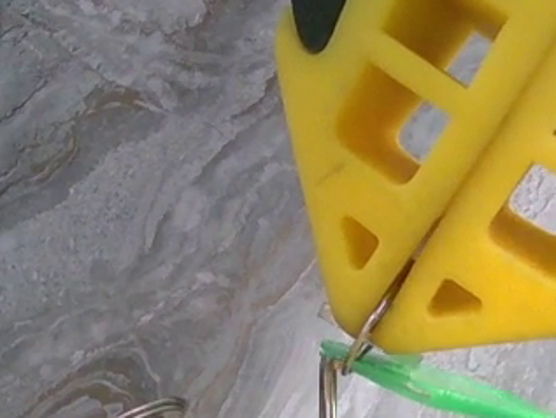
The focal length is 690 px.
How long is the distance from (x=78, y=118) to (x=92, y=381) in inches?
5.74

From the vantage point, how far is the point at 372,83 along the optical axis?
0.236 ft

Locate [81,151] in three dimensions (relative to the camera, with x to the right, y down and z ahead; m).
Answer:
(-0.101, -0.029, 0.363)

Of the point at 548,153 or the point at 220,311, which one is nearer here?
the point at 548,153

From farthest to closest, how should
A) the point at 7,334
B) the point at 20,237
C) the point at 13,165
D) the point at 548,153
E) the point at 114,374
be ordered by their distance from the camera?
the point at 13,165 → the point at 20,237 → the point at 7,334 → the point at 114,374 → the point at 548,153

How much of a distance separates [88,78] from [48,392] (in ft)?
0.57

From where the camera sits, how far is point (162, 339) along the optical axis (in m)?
0.30

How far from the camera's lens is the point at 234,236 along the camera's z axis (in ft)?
1.05

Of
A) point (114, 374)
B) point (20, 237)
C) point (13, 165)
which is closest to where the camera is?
point (114, 374)

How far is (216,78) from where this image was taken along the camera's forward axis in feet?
1.21

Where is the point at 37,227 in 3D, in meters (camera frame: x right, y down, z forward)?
(-0.118, 0.009, 0.344)

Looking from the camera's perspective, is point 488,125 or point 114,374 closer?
point 488,125

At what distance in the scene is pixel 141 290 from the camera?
0.32m

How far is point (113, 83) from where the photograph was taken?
381mm

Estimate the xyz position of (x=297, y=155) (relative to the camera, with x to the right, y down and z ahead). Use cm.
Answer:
(0.2, -0.6, 7.7)

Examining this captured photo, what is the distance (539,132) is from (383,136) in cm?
2.1

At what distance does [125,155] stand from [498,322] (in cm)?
30.4

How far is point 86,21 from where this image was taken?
0.41 m

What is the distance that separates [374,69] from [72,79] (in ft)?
1.14

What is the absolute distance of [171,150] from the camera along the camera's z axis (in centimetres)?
35.2

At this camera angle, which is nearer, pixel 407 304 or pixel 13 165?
pixel 407 304

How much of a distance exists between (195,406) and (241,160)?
0.12 meters

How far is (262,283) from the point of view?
0.31m
